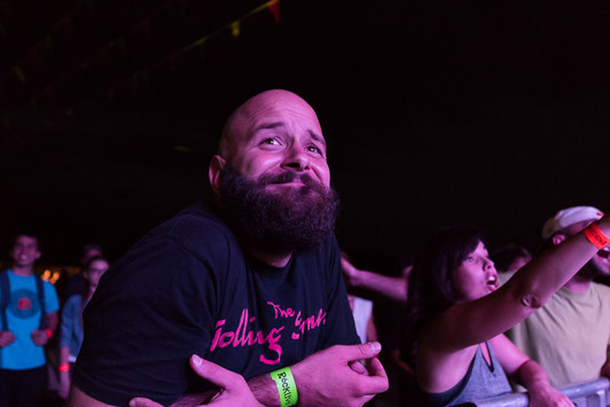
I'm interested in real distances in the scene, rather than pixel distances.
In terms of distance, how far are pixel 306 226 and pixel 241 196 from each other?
0.72 ft

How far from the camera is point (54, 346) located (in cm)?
622

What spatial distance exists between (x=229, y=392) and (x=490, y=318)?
41.4 inches

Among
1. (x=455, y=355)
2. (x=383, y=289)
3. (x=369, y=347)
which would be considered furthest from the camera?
(x=383, y=289)

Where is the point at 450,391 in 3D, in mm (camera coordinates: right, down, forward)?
(574, 746, 2117)

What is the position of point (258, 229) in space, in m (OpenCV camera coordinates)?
(-0.13, 0.07, 1.49)

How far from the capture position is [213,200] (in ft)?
5.65

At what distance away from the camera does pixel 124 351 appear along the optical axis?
3.73 feet

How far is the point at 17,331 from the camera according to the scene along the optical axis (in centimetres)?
405

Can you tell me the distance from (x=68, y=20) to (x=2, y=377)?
16.0 ft

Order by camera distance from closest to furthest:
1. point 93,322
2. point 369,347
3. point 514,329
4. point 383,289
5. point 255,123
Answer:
point 93,322, point 369,347, point 255,123, point 514,329, point 383,289

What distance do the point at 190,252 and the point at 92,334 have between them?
288 millimetres

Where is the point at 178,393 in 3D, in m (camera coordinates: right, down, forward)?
(-0.29, 0.44, 1.20)

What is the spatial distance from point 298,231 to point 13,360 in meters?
3.54

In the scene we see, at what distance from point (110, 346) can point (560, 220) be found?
8.95ft

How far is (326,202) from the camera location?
5.32 ft

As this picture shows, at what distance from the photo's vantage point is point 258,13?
19.2ft

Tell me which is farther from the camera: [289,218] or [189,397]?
[289,218]

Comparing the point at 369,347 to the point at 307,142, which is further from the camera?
the point at 307,142

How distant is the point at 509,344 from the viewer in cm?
256

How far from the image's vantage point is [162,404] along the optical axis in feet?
3.83

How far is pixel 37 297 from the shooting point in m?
4.26

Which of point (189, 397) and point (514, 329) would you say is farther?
point (514, 329)
